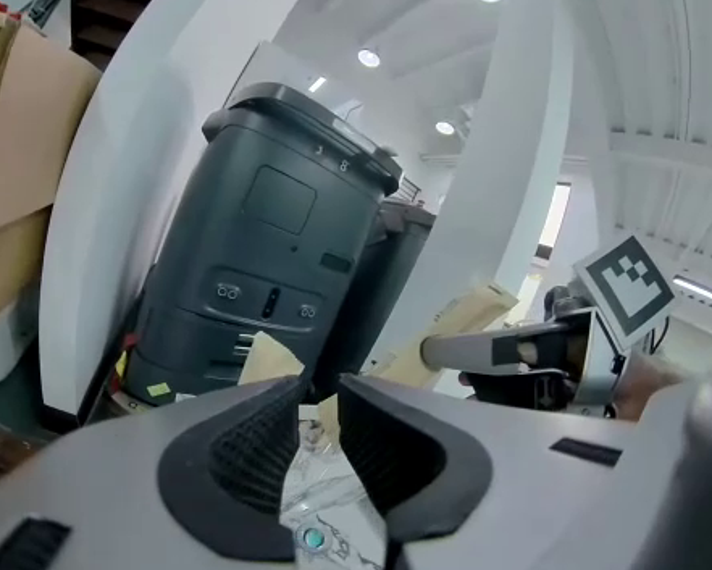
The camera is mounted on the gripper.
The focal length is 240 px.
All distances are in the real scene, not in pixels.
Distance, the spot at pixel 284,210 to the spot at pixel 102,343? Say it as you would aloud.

sixty-eight centimetres

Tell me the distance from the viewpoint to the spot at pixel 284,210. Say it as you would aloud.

fifty-three centimetres

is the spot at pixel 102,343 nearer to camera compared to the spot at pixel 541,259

yes

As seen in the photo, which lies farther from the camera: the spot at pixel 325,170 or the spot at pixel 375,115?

the spot at pixel 375,115

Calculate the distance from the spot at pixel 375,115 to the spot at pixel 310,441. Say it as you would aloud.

six hundred thirty-one centimetres

